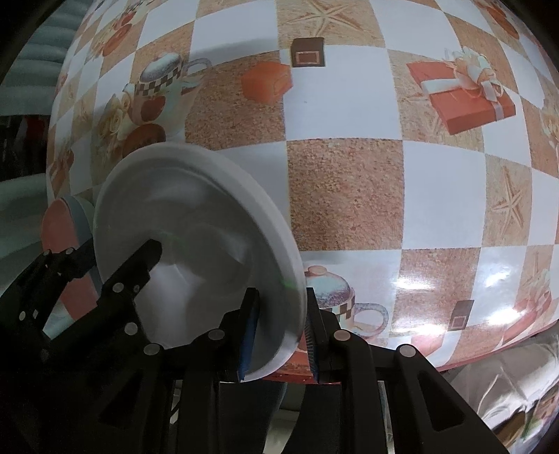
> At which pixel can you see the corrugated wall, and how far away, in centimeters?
No corrugated wall in view, so I can't say.
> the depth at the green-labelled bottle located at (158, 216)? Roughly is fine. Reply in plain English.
There isn't a green-labelled bottle in this view.
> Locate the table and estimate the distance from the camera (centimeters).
(349, 196), 12 centimeters
